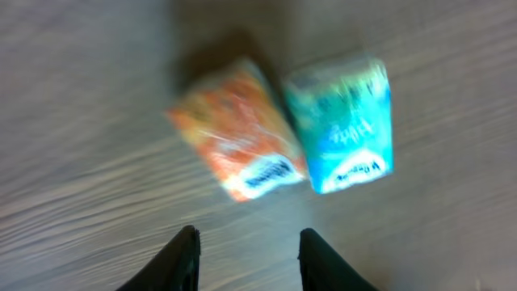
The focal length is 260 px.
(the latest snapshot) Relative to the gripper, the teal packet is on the right.
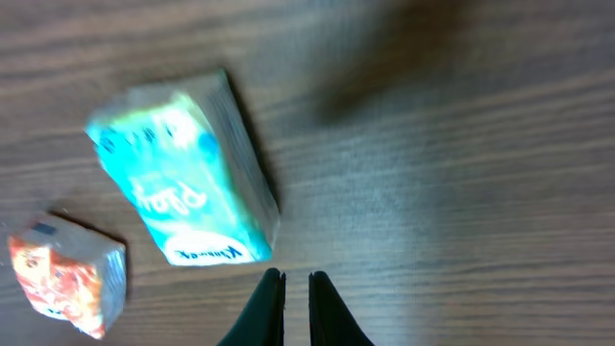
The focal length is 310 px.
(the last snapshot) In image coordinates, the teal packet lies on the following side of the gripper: left.
